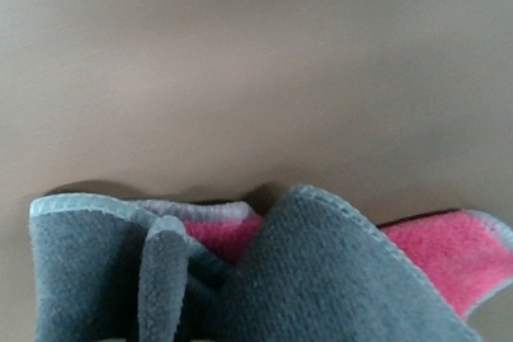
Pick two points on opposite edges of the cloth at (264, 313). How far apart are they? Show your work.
Actual span ≈ 14.1 cm
Endpoints: (39, 315), (456, 313)
Span in the image = √((456 - 39)² + (315 - 313)²) = 417 px
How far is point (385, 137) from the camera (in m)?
0.17
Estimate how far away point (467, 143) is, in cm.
16.8
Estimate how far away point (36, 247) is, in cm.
15.8
